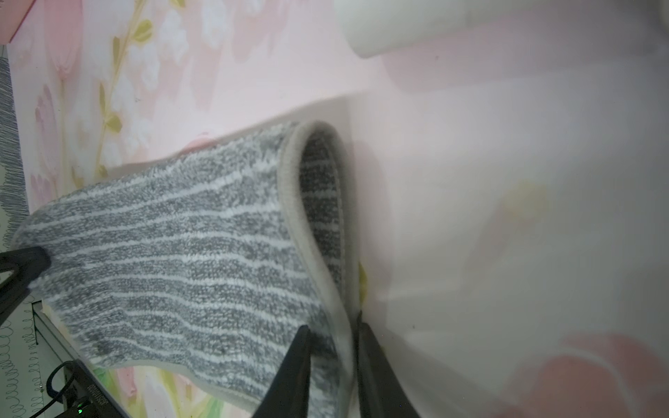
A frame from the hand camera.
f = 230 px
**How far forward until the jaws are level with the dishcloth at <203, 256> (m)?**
0.037 metres

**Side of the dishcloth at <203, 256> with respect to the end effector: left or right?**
left

